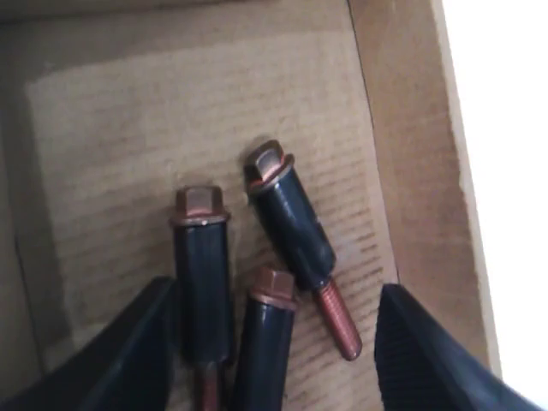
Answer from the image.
distance from camera to the surface at x=322, y=348 (centimetres): 15.2
the surface at x=20, y=58 z distance from camera (centimetres): 11.2
measured distance the surface at x=20, y=58 to the surface at x=145, y=399 (centimetres): 9.1
depth reading for the surface at x=275, y=307 (centimetres): 12.2
the surface at x=36, y=28 camera distance (centimetres): 11.4
the surface at x=3, y=145 distance from viewpoint (centimetres): 11.1
depth at the surface at x=145, y=399 (centimetres): 9.5
